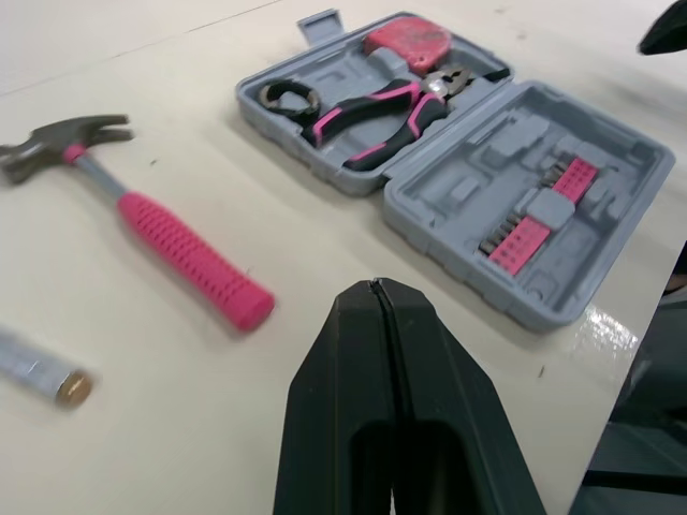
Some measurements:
dist the case near 514,193 to the surface at 208,163 (centimeters)? 18.8 centimetres
In terms of distance to the camera, which is greater: the case near 514,193 or the surface at 563,499? the case near 514,193
What's the depth to the surface at 173,308 (centimeters)? 19.0 centimetres
